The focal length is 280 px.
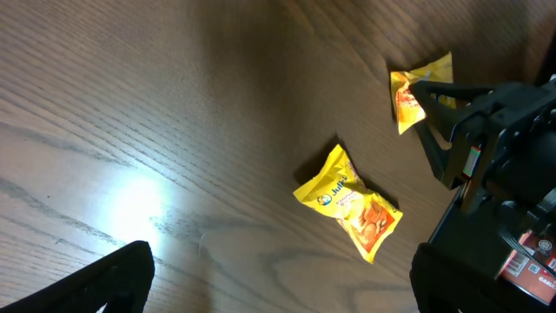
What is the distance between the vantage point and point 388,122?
11.64 inches

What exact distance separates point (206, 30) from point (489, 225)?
341 millimetres

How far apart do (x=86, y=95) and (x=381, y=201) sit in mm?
284

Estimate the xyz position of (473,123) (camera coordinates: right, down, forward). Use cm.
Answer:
(12.9, -2.3, 18.8)

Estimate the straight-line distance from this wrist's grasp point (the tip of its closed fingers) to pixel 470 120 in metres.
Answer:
0.17

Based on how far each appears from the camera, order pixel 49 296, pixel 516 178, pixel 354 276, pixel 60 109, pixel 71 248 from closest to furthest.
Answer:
pixel 49 296
pixel 516 178
pixel 60 109
pixel 71 248
pixel 354 276

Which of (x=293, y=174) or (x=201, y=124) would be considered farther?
(x=293, y=174)

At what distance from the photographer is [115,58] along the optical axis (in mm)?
222

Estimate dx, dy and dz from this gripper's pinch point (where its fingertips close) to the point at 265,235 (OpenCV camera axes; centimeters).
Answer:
(-1.4, 4.6, 19.3)

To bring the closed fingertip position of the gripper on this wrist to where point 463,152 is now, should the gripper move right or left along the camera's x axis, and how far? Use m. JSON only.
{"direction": "right", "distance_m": 0.130}

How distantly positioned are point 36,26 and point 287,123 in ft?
0.67

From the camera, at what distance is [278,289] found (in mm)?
307

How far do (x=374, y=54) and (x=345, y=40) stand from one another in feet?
0.11

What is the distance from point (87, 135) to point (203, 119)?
3.69 inches

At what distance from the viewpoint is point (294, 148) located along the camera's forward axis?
0.28 meters

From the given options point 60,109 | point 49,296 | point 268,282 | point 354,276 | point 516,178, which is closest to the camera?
point 49,296

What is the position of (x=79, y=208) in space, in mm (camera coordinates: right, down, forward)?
(-172, 44, 239)

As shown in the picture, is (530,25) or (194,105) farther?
(530,25)

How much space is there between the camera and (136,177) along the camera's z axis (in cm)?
24.5

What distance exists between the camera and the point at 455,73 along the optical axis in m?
0.30

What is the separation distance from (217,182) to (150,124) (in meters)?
0.08

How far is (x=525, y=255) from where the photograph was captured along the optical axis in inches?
12.68

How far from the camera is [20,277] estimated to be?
23.9 cm

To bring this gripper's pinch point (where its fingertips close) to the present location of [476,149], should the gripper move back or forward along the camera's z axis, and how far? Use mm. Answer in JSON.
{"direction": "forward", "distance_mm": 91}

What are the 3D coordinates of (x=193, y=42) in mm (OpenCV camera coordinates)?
(-72, -95, 233)

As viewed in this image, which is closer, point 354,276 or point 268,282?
point 268,282

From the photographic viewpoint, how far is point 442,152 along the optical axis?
0.784ft
